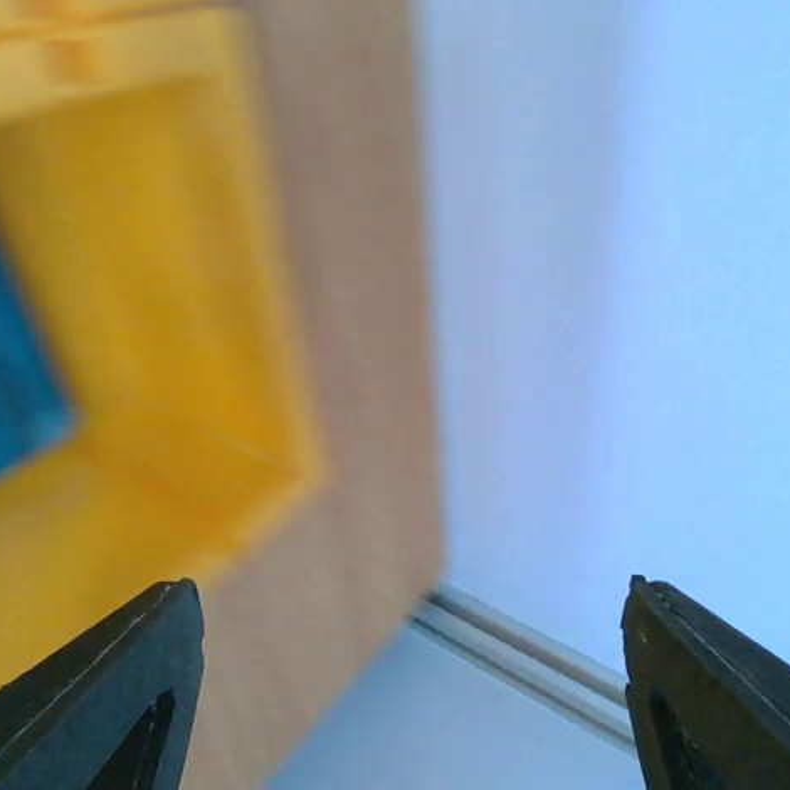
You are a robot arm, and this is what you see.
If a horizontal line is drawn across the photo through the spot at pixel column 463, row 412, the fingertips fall below it.
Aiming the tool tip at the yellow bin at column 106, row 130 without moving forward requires 68 millimeters to the left and 59 millimeters up.
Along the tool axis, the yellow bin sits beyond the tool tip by 84 millimeters.
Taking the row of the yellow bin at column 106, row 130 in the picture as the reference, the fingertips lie below it.
